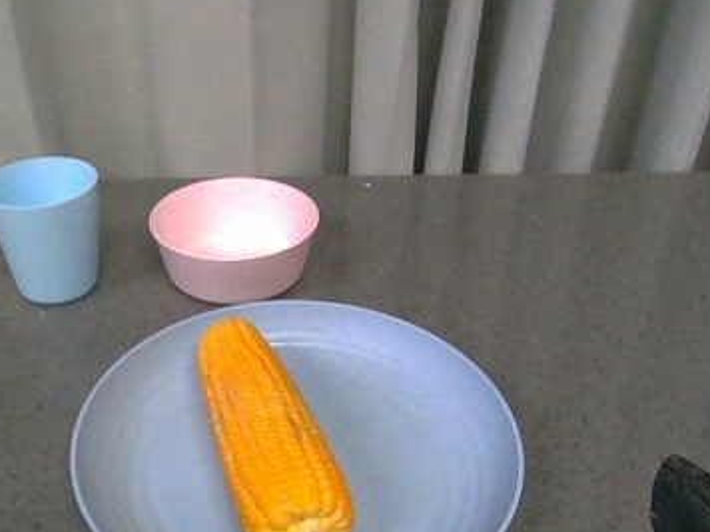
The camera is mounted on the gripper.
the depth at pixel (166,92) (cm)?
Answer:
About 68.0 cm.
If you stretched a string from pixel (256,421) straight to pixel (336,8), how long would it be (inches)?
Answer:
About 16.6 in.
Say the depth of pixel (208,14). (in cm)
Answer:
About 64.7 cm.
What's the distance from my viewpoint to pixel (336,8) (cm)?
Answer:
About 68.2 cm.
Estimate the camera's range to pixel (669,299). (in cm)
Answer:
About 58.9 cm.
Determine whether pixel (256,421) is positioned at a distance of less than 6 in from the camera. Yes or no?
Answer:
No.
